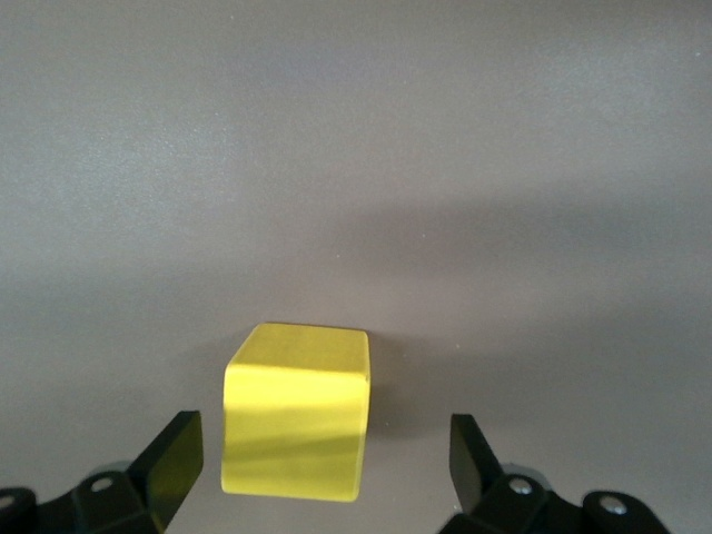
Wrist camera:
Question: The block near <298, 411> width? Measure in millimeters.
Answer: around 49 millimeters

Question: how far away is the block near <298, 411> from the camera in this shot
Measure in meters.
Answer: around 0.146 meters

